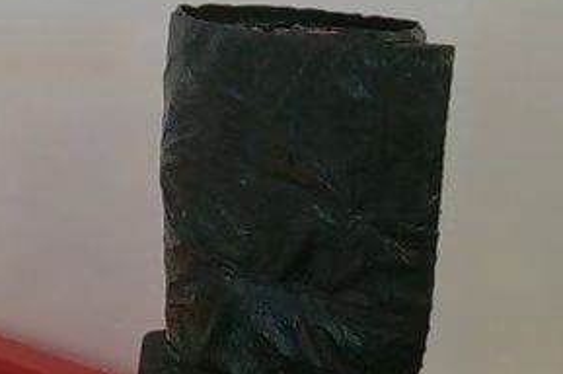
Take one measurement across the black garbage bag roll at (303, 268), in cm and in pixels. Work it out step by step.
Physical size ≈ 4.9 cm
Endpoints: (167, 259), (433, 278)
Apparent size = √((433 - 167)² + (278 - 259)²) = 267 px
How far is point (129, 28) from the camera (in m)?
0.333
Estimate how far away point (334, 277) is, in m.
0.136
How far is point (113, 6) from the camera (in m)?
0.333
